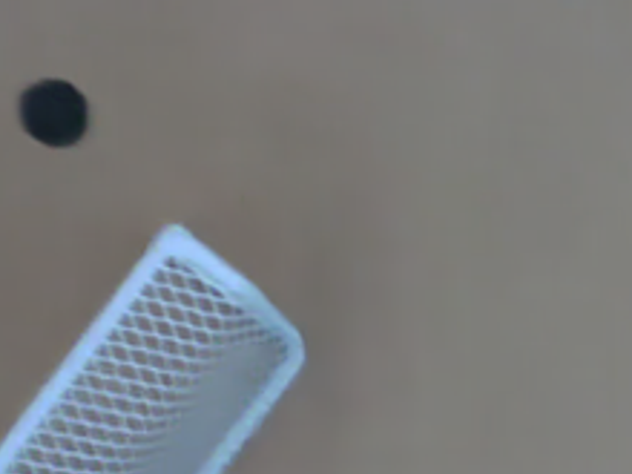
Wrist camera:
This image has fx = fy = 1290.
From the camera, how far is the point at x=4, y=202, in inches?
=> 15.6 in
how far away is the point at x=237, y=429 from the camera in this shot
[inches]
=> 15.8 in
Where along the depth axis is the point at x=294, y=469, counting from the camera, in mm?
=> 409 mm
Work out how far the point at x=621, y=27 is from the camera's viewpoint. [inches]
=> 17.1 in
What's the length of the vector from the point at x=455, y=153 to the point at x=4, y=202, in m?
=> 0.143 m
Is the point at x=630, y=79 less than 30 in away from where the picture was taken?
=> yes
